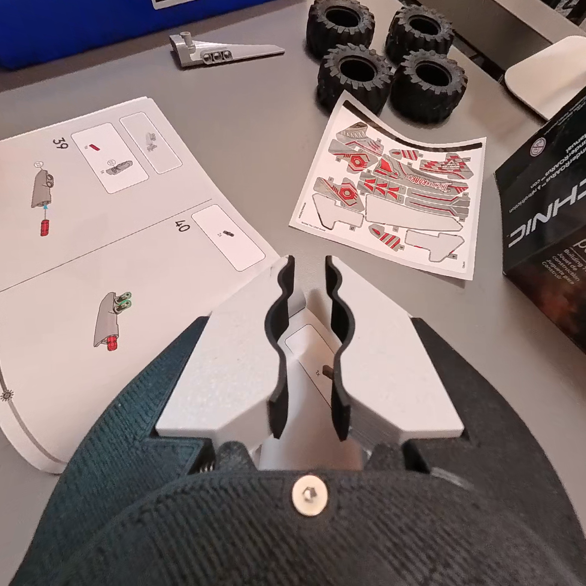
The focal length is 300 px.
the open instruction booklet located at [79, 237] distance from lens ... 6.6in
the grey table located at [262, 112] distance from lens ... 8.7in
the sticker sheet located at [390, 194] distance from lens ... 8.0in
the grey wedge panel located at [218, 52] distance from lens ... 9.0in
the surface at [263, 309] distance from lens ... 3.9in
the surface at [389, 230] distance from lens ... 7.5in
